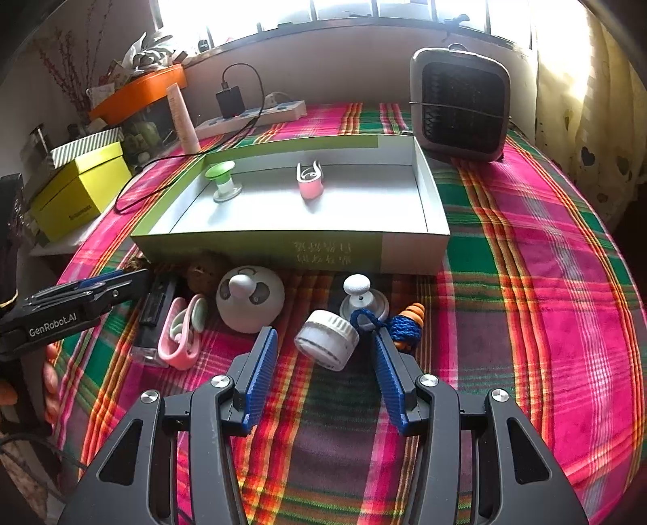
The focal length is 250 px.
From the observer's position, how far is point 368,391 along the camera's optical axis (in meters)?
0.110

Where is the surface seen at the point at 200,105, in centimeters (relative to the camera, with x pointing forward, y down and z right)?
(51.5, -45.7, -33.5)

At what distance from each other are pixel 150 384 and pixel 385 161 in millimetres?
278

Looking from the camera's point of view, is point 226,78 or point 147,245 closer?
point 147,245

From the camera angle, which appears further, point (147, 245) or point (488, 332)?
point (147, 245)

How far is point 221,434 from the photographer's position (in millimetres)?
54

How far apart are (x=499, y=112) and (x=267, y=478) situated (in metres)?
0.354

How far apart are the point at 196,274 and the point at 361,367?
0.375 ft

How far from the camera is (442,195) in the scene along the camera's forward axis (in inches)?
7.77

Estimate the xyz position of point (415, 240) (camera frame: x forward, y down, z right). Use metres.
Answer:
(0.124, -0.016, 0.049)

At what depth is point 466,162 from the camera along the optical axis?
23.4 centimetres

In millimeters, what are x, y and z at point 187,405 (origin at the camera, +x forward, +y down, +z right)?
(66, 46, -46)

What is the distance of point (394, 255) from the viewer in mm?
135

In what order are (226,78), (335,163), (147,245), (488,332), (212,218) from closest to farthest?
(488,332)
(147,245)
(212,218)
(335,163)
(226,78)

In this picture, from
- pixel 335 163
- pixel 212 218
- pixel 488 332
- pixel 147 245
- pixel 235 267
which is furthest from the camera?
pixel 335 163

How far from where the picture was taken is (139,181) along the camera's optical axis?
358mm

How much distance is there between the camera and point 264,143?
0.238 meters

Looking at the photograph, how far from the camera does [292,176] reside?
243 millimetres

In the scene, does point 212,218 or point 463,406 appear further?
point 212,218

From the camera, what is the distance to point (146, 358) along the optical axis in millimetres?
115

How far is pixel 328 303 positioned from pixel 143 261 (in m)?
0.157

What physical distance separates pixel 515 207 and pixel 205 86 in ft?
2.367

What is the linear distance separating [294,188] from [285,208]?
0.101 feet
